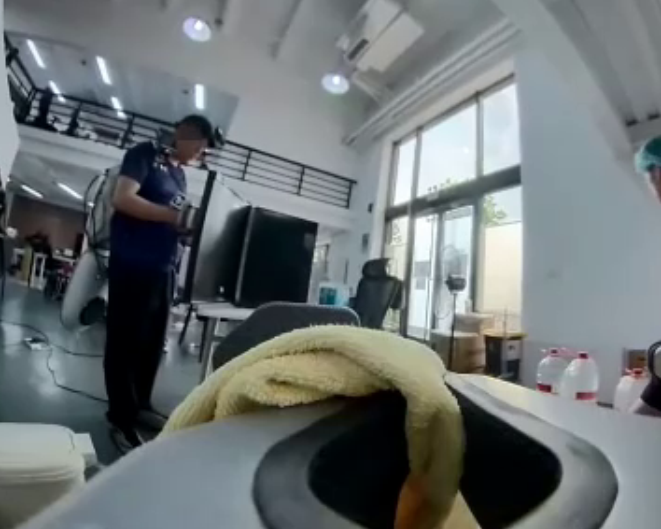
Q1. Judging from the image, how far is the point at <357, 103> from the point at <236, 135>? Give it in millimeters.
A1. About 3266mm apart.

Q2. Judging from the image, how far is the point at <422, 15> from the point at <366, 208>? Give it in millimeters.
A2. About 4195mm apart.

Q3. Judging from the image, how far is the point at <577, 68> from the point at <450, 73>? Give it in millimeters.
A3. About 3649mm apart.

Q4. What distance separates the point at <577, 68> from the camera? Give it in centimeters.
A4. It's 104.9cm away.

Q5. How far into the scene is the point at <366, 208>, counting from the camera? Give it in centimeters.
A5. Approximately 645.9cm.

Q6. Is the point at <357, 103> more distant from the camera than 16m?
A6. no

